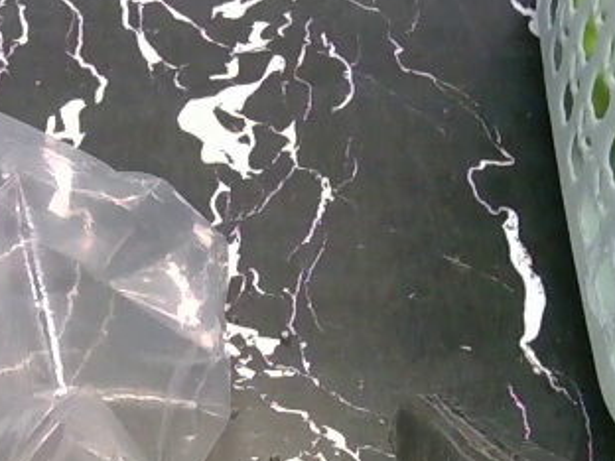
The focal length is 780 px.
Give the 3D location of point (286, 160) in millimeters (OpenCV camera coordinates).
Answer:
(-7, -23, 261)

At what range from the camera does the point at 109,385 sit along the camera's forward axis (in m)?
0.206

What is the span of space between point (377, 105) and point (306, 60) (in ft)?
0.108

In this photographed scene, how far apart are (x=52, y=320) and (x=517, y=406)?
0.133 m

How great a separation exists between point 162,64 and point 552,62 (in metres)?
0.132

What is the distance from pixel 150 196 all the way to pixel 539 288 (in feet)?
0.401

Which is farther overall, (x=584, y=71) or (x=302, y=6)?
(x=302, y=6)

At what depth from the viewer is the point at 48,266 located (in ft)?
0.749

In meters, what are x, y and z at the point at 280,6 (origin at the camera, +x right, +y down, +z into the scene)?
(-0.011, -0.085, 0.308)

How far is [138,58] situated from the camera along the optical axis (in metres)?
0.286

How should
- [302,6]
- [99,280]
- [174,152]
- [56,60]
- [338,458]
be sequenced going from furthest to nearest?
1. [302,6]
2. [56,60]
3. [174,152]
4. [99,280]
5. [338,458]

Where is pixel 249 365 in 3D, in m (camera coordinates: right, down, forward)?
(-0.016, 0.038, 0.214)

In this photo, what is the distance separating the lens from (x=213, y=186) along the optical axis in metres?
0.252

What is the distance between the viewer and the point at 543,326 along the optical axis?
9.04 inches

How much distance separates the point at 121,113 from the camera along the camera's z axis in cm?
26.8

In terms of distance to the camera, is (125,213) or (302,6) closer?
(125,213)

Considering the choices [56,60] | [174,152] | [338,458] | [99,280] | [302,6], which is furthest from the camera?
[302,6]

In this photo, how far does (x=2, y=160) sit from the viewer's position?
0.252 meters

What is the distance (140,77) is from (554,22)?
0.139m

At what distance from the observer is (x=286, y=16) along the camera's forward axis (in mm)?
305

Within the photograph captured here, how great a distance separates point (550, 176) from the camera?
265 mm

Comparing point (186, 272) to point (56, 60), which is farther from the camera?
point (56, 60)

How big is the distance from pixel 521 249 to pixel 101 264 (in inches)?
5.05
